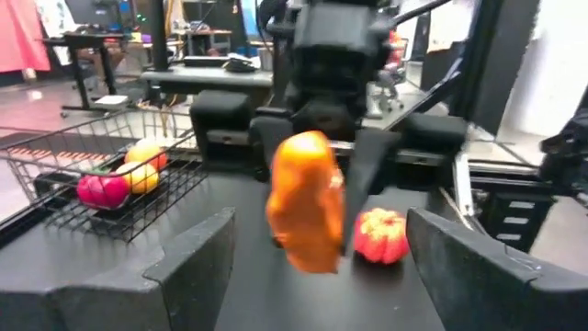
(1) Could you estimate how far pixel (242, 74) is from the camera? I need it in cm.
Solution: In this image, the depth of pixel (242, 74) is roughly 99.2cm.
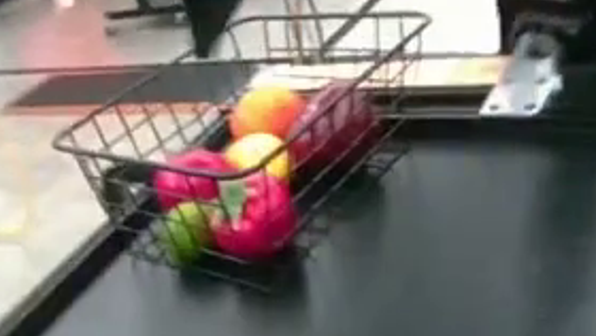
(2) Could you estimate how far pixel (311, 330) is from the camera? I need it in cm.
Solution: In this image, the depth of pixel (311, 330) is roughly 48.1cm.
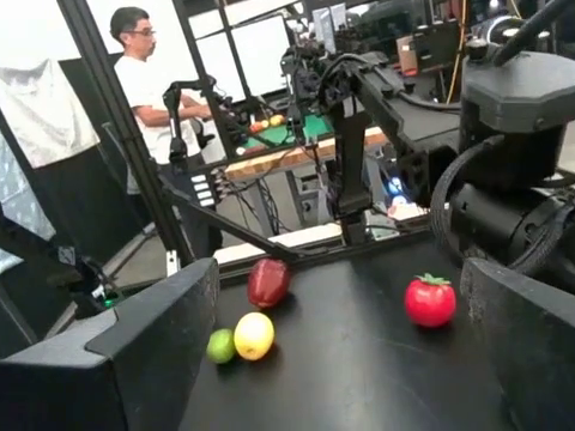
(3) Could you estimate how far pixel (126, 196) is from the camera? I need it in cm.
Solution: In this image, the depth of pixel (126, 196) is roughly 371.6cm.
